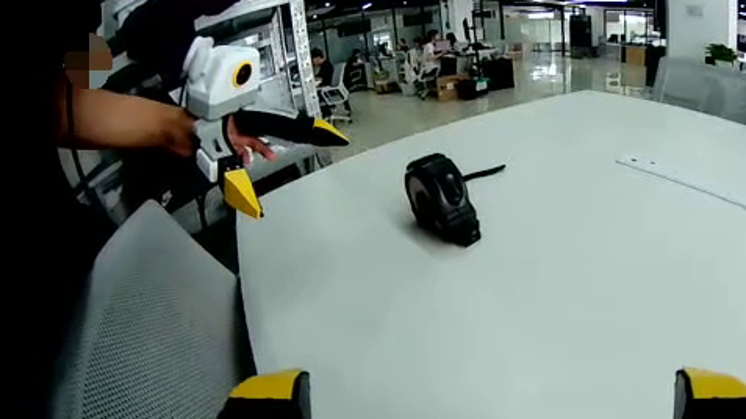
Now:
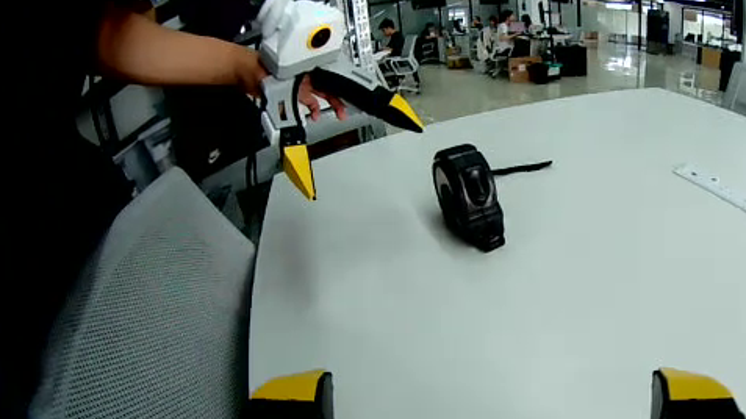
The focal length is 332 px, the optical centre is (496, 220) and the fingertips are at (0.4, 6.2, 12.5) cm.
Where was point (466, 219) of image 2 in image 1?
[445, 219]
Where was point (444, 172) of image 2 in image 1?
[420, 180]
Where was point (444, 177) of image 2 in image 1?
[420, 184]
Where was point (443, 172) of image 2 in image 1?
[418, 180]
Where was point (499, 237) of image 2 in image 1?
[476, 232]
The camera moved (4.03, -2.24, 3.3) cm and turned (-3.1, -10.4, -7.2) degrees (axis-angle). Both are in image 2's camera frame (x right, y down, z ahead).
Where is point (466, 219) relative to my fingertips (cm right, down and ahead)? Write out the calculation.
In image 1: (445, 219)
Lens distortion: small
With the camera's turn undone = (445, 219) rotated by (3.1, 10.4, 7.2) degrees = (507, 199)
Parallax in x = 507 - 466 = 41 px
Pixels from centre = 507 - 496 = 11 px
Depth = (focal length × move right - pixels from centre × move ahead) / parallax = (332 × 4.03 - 11 × 3.3) / 41 = (1337.96 - 36.3) / 41 = 1301.66 / 41 = 31.7 cm
Right of the camera = (x - centre x) × depth / focal length = (466 - 496) × 31.7 / 332 = -2.9 cm
Down from the camera = (y - centre y) × depth / focal length = (219 - 220) × 31.7 / 332 = -0.1 cm
Offset = (right, down, depth) - fingertips = (-2.9, -0.1, 31.7) - (0.4, 6.2, 12.5) = (-3.3, -6.3, 19.2) cm
Between the fingers? no
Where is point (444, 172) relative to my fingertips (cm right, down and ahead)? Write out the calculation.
In image 1: (420, 180)
Lens distortion: small
With the camera's turn undone = (420, 180) rotated by (3.1, 10.4, 7.2) degrees = (488, 157)
Parallax in x = 488 - 444 = 44 px
Pixels from centre = 488 - 496 = -8 px
Depth = (focal length × move right - pixels from centre × move ahead) / parallax = (332 × 4.03 - (-8) × 3.3) / 44 = (1337.96 - (-26.4)) / 44 = 1364.36 / 44 = 31.0 cm
Right of the camera = (x - centre x) × depth / focal length = (444 - 496) × 31.0 / 332 = -4.9 cm
Down from the camera = (y - centre y) × depth / focal length = (172 - 220) × 31.0 / 332 = -4.5 cm
Offset = (right, down, depth) - fingertips = (-4.9, -4.5, 31.0) - (0.4, 6.2, 12.5) = (-5.3, -10.7, 18.5) cm
Between the fingers? no
